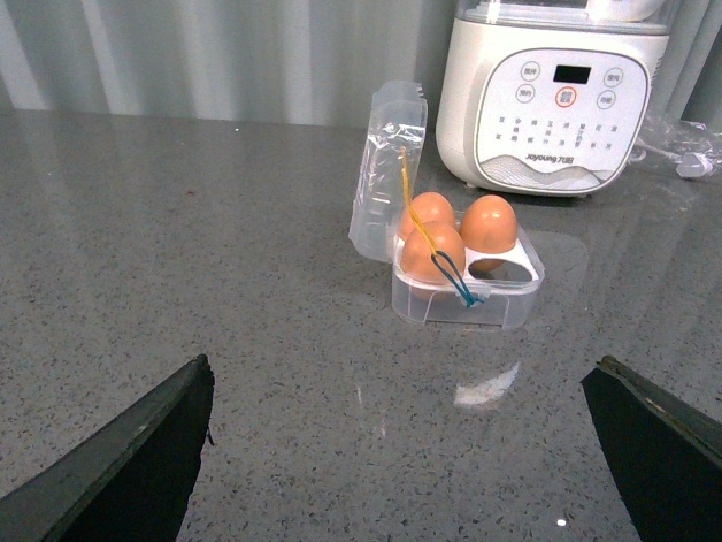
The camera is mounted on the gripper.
The surface at (342,266) is how far from the camera? -> 14.5 inches
Give me the range from the camera to the surface at (639,173). -> 23.7 inches
I want to know how far the surface at (707,224) is from the camera. -> 18.5 inches
Compute the depth of the surface at (177,25) in camera coordinates. -> 26.2 inches
Out of the surface at (321,265) and the surface at (404,51), which one is the farther away? -> The surface at (404,51)
Compute the depth of the surface at (538,457) in camera coordinates. -> 8.8 inches
